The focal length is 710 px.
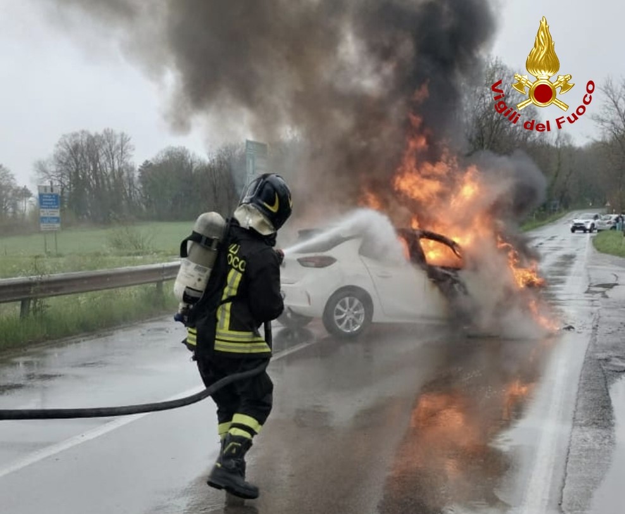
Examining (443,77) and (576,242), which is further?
(576,242)

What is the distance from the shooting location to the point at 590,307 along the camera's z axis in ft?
41.6

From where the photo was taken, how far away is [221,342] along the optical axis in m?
3.92

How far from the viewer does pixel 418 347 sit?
8914 millimetres

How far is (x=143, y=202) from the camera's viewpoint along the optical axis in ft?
150

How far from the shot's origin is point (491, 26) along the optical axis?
13812mm

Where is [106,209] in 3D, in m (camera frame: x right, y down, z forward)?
(-13.37, -3.10, 45.94)

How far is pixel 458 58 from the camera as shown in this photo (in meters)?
13.8

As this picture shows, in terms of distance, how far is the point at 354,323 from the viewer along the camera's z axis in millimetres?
9297

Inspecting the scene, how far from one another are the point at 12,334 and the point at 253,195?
20.5 feet

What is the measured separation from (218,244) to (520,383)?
4.11 m

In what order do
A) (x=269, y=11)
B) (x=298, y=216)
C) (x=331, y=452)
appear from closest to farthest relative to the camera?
1. (x=331, y=452)
2. (x=269, y=11)
3. (x=298, y=216)

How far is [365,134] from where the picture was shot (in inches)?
522

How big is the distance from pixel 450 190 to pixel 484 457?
763cm

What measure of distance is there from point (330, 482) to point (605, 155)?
129 ft

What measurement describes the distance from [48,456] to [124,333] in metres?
5.49

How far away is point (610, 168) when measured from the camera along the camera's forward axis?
41.1m

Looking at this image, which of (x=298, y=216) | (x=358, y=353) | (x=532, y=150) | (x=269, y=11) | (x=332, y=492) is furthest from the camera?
(x=532, y=150)

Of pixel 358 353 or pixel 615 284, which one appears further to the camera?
pixel 615 284

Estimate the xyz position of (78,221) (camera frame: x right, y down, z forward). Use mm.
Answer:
(-14835, -2262, 44781)

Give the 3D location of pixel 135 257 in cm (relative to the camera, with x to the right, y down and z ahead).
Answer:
(-583, 1, 2325)

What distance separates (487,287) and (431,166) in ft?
10.2

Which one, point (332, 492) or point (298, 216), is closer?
point (332, 492)
